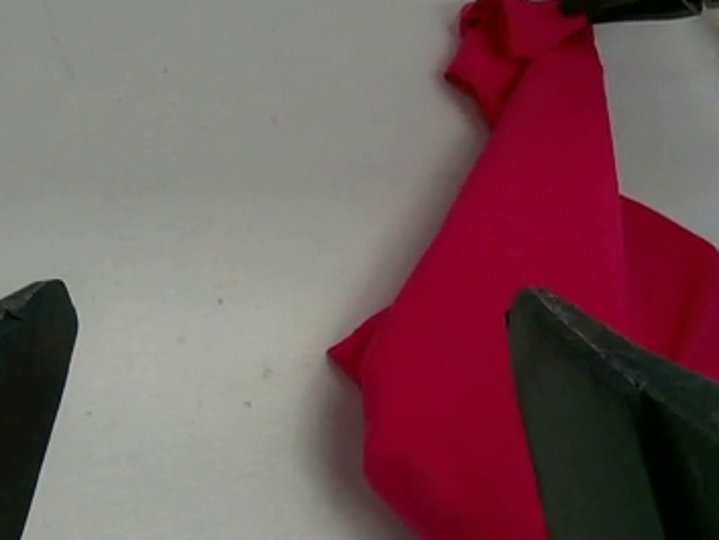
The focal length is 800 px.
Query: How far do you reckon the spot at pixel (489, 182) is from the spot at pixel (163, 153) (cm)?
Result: 19.3cm
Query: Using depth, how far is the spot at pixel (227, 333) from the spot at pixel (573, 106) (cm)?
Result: 27.7cm
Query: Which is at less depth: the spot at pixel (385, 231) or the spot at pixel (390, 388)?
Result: the spot at pixel (390, 388)
